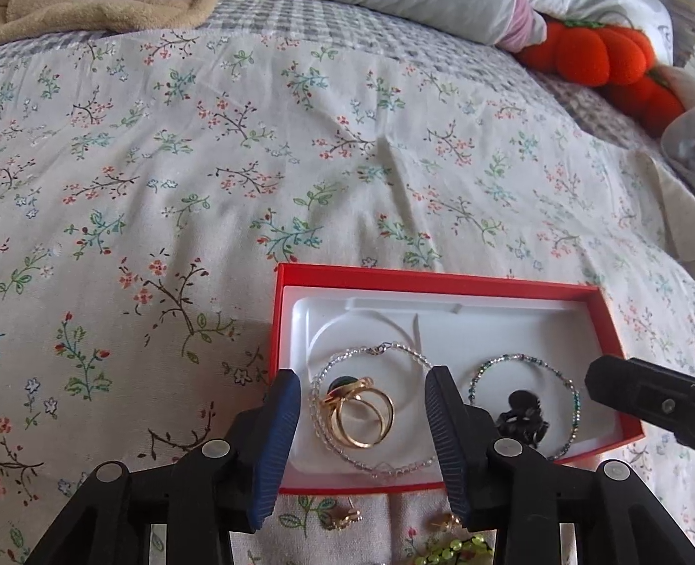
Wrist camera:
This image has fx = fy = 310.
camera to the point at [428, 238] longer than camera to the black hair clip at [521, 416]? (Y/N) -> Y
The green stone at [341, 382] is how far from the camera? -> Roughly 14.5 cm from the viewpoint.
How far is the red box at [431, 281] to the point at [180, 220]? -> My estimate is 16.2 cm.
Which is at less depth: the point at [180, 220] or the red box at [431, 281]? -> Pretty sure it's the red box at [431, 281].
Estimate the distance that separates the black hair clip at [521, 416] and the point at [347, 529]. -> Best guess: 9.6 cm.
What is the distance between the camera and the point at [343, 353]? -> It's about 15.8 cm away.
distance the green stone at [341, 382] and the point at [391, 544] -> I get 8.9 cm.
